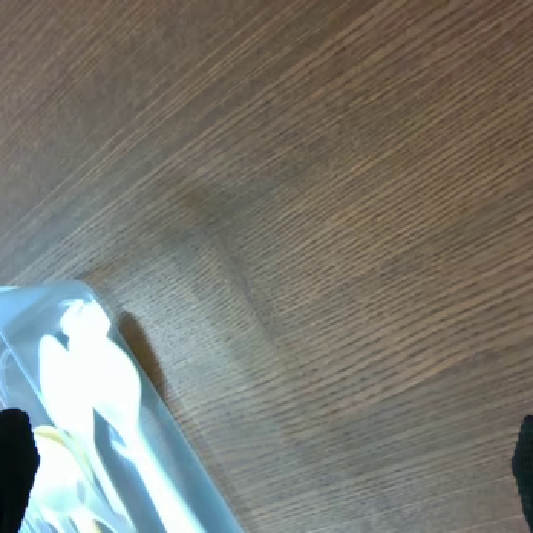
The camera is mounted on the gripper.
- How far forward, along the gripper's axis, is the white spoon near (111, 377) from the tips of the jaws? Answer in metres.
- The forward distance from the fingertips along the tool axis to the white spoon near (111, 377) is 0.140 metres.
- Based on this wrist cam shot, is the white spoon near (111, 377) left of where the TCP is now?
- Yes
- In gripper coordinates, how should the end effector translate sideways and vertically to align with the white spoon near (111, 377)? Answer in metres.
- In the gripper's frame, pointing the fingers straight at the white spoon near (111, 377) calls for a shift of 0.087 metres to the left and 0.097 metres down.
